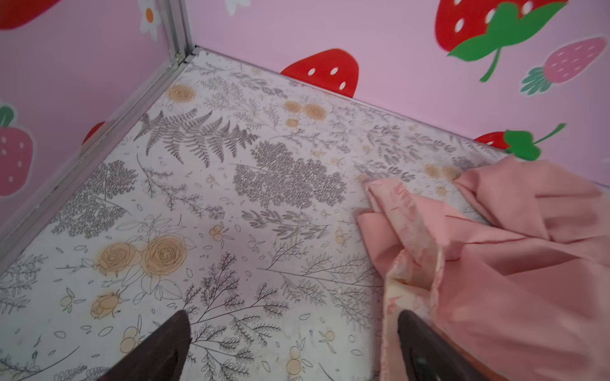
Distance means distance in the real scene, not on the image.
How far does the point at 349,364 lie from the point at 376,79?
0.437m

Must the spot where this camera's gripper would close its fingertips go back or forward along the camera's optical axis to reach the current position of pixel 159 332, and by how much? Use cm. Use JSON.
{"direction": "back", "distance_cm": 2.3}

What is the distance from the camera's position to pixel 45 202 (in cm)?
23.6

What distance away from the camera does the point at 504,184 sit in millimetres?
315

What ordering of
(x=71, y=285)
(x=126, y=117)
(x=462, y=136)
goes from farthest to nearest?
1. (x=462, y=136)
2. (x=126, y=117)
3. (x=71, y=285)

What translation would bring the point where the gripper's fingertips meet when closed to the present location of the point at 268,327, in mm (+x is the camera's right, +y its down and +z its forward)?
(-25, 61, 107)

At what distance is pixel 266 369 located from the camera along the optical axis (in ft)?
0.606

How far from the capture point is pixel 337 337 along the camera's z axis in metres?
0.209

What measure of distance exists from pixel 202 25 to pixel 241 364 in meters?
0.500

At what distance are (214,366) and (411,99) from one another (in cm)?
50.9

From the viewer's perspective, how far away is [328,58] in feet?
1.329

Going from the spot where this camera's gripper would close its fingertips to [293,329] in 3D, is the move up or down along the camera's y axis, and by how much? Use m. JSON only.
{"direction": "down", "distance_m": 0.065}

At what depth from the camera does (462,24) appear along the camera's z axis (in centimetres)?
33.5

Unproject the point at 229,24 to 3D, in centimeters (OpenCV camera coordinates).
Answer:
(-12.1, -29.9, 38.8)

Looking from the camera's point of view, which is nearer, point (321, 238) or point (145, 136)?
point (321, 238)

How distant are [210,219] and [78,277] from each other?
11.8cm

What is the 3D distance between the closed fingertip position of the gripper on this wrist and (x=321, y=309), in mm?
138

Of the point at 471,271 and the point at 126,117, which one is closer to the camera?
the point at 471,271

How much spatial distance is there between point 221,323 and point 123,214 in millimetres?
148

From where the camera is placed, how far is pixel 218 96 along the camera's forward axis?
0.344m

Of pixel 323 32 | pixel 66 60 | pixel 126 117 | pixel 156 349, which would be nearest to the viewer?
pixel 156 349

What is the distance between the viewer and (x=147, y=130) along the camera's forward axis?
0.283 m

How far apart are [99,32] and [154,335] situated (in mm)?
377

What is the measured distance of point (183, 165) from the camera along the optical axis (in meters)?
0.268

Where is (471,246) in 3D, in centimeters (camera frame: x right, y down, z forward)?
(20.9, 5.2, 25.4)

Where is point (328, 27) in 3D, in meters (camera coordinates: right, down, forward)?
(0.057, -0.279, 0.369)

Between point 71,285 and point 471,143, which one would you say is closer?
point 71,285
